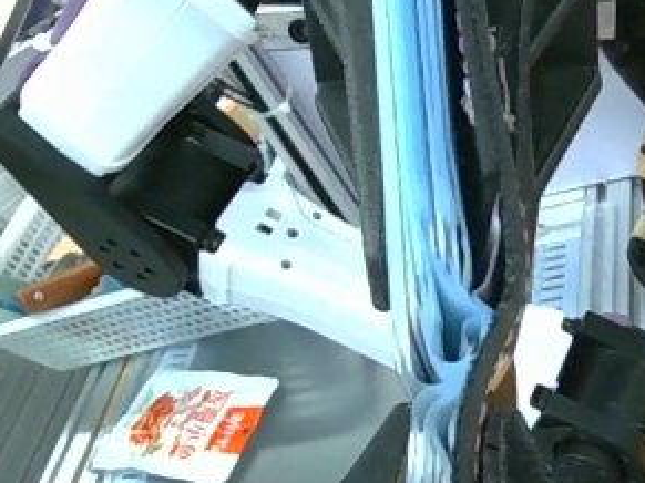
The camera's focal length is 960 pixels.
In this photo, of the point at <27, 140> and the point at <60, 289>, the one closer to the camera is the point at <27, 140>.
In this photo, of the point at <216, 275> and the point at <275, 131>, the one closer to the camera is the point at <216, 275>.
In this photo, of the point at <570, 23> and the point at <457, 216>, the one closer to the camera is the point at <457, 216>.
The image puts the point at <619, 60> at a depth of 0.546 meters.
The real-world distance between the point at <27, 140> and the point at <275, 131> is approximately 0.344 meters.
